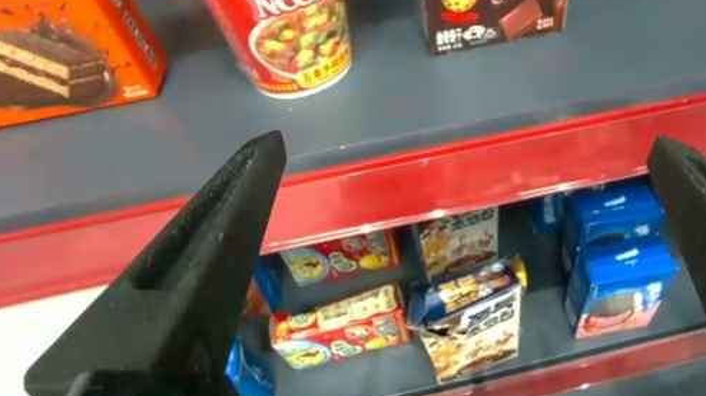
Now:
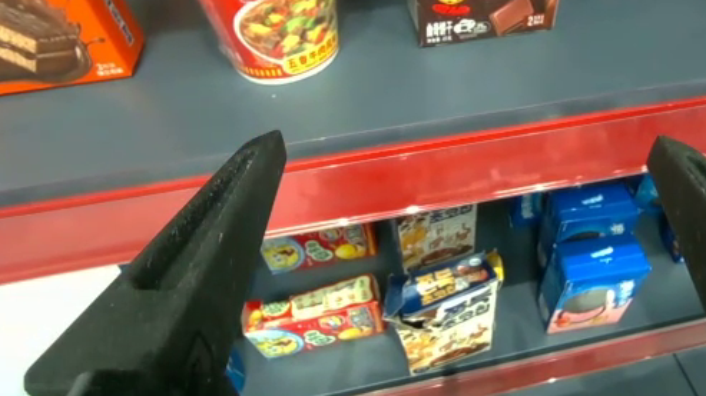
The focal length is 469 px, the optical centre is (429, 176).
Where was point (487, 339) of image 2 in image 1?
[514, 346]
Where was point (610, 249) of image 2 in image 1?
[635, 251]
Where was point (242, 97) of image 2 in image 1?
[260, 112]
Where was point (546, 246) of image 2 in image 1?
[570, 250]
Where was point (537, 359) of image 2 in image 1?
[567, 365]
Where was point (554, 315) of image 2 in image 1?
[581, 320]
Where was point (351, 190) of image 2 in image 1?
[367, 198]
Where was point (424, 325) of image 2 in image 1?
[449, 332]
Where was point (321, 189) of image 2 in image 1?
[341, 197]
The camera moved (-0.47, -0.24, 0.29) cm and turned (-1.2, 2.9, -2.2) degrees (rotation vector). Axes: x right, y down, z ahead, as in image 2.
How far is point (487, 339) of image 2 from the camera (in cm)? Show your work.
In image 1: (514, 346)
Lens distortion: small
With the camera's turn undone = (514, 346) rotated by (1.2, -2.9, 2.2) degrees = (483, 336)
Shift in x = 483 - 487 = -4 px, too small to triangulate
Estimated depth ≈ 56.3 cm
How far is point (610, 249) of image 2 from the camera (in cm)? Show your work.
In image 1: (635, 251)
Lens distortion: small
With the camera's turn undone = (635, 251) rotated by (1.2, -2.9, 2.2) degrees = (604, 247)
Shift in x = 604 - 610 = -6 px, too small to triangulate
Estimated depth ≈ 53.6 cm
